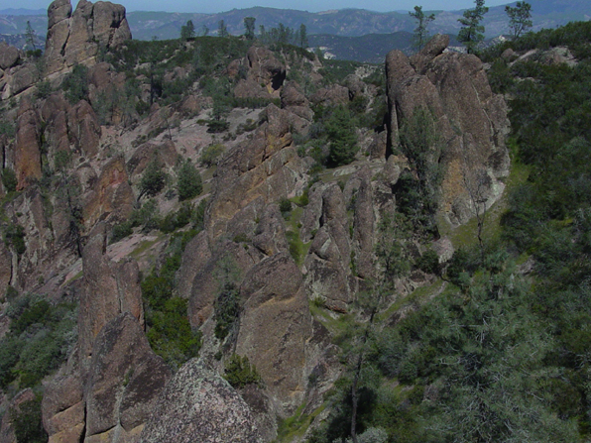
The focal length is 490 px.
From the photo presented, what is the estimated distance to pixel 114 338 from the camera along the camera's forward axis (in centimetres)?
2159

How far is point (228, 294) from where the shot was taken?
32.1 m

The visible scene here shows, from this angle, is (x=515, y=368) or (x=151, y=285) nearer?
(x=515, y=368)

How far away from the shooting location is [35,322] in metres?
45.0

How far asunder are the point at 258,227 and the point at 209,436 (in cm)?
2779

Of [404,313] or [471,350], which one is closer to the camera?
[471,350]

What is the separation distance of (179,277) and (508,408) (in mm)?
29482

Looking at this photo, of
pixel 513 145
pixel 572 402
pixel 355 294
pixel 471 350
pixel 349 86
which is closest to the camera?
pixel 471 350

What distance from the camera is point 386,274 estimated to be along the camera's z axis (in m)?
23.1

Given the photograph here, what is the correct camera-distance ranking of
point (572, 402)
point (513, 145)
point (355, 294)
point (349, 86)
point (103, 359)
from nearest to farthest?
point (572, 402)
point (103, 359)
point (355, 294)
point (513, 145)
point (349, 86)

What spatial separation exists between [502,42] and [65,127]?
2412 inches

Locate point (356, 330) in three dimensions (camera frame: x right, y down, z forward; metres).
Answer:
(2.81, 5.01, 22.28)

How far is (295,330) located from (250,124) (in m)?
45.6

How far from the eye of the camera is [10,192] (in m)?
70.5

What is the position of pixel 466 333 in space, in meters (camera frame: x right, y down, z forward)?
(4.78, 3.13, 13.36)

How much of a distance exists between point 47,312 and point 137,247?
9.67m

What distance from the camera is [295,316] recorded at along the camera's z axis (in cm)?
2860

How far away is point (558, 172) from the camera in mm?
33435

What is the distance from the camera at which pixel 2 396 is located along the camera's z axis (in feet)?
129

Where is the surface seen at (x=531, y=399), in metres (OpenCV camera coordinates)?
(6.58, 4.98, 13.18)

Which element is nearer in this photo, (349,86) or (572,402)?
(572,402)

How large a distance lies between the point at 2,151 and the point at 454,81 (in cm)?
6445

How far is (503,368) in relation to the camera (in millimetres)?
12257
